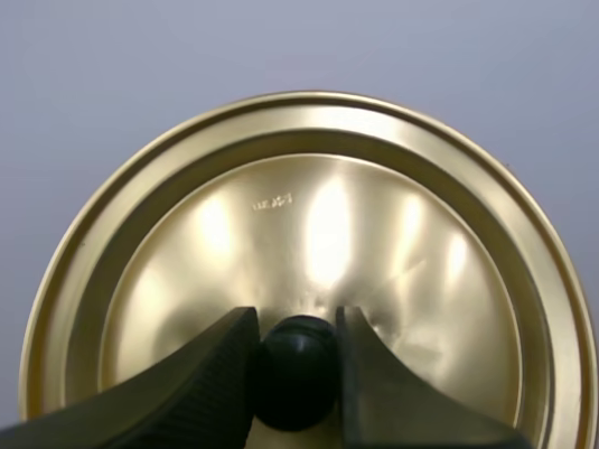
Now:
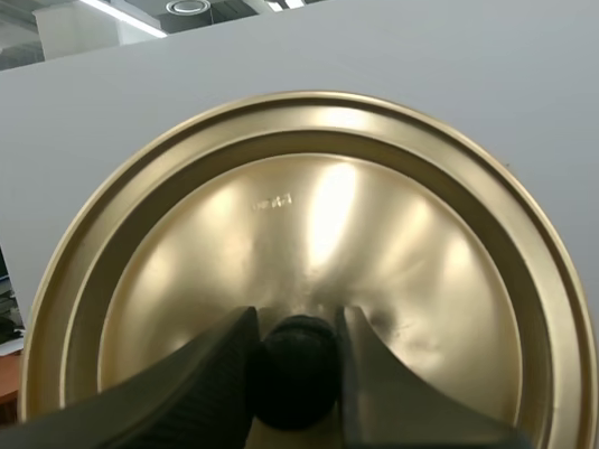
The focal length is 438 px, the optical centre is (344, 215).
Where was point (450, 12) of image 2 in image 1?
out of view
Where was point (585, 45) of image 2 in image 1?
out of view
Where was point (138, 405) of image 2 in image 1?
on the gripper
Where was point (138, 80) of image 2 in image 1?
out of view
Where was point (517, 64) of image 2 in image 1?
out of view
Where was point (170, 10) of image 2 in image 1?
out of view
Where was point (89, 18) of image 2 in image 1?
out of view
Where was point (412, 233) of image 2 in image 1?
moved
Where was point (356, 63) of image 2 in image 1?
out of view
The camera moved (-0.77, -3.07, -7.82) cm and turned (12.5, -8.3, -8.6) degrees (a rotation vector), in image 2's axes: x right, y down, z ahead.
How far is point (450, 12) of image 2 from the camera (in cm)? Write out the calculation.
Match in image 1: out of view, so can't triangulate
Estimated depth ≈ 45.6 cm
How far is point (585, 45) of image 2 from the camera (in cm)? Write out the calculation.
Match in image 1: out of view, so can't triangulate
Estimated depth ≈ 44.4 cm
